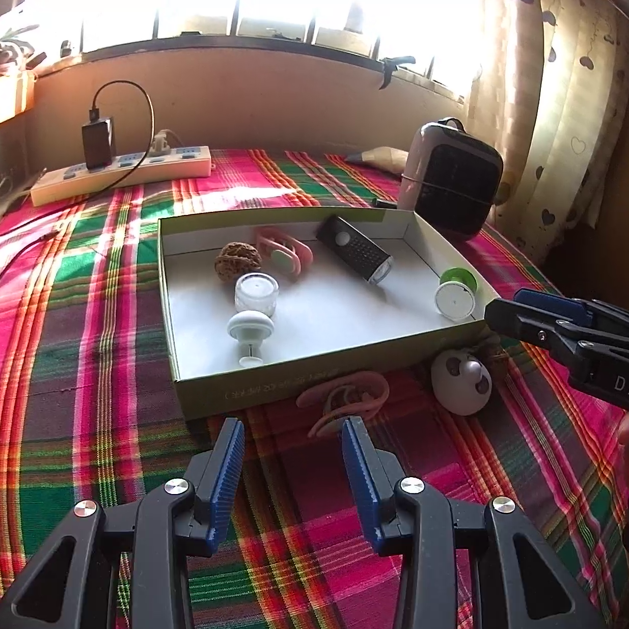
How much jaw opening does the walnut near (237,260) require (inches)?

approx. 1.2 in

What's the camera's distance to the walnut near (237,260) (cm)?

approx. 19.6 cm

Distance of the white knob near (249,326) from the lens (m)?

approx. 0.165 m

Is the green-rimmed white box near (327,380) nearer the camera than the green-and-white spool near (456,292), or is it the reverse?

the green-rimmed white box

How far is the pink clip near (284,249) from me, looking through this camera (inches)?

approx. 8.8 in

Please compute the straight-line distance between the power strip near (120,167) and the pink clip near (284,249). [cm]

approx. 27.2 cm

